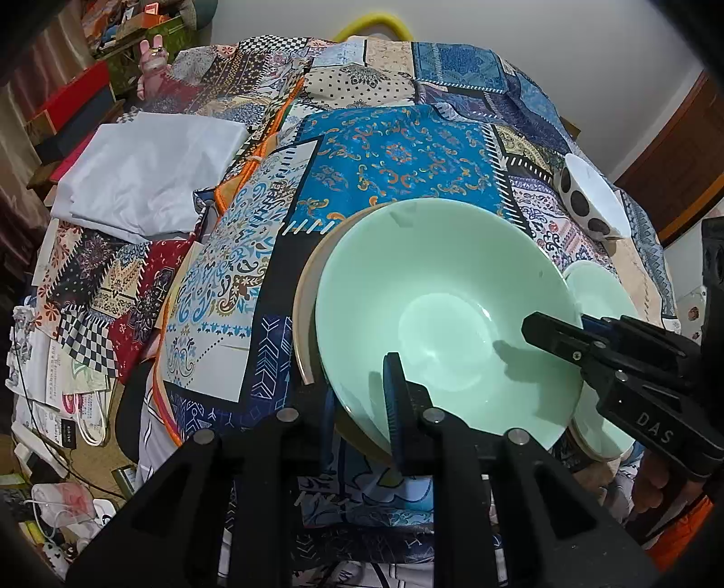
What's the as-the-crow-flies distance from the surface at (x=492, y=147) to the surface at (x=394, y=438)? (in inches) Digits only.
13.5
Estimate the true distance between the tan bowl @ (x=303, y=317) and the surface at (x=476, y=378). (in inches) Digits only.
4.1
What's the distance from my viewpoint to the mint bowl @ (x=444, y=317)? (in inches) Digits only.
6.4
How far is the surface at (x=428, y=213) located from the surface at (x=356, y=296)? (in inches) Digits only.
2.4
